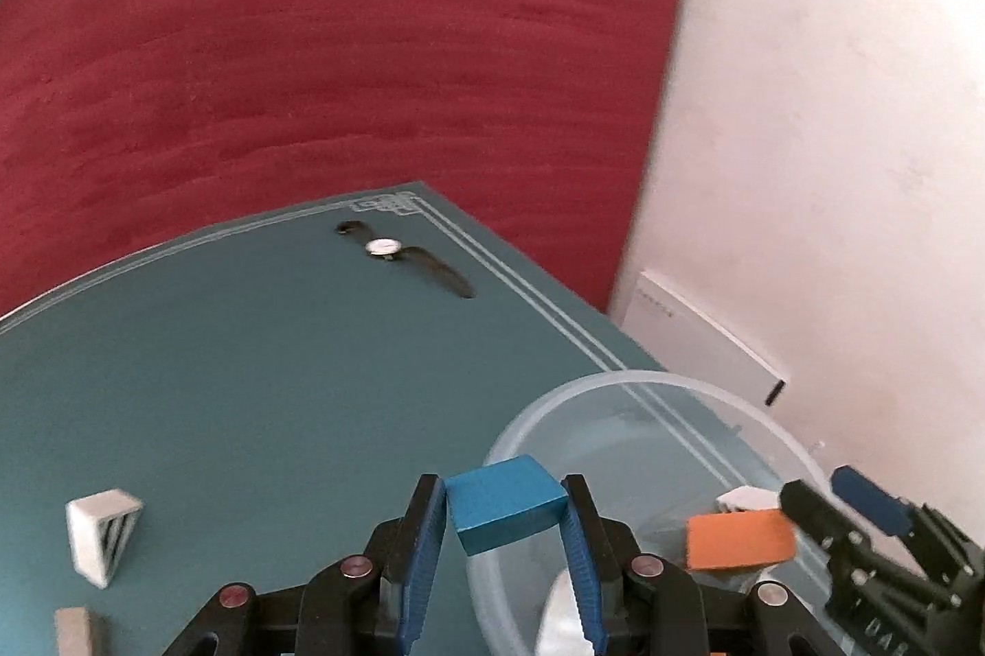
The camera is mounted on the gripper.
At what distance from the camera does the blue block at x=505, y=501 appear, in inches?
4.2 inches
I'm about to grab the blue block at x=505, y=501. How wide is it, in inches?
1.2 inches
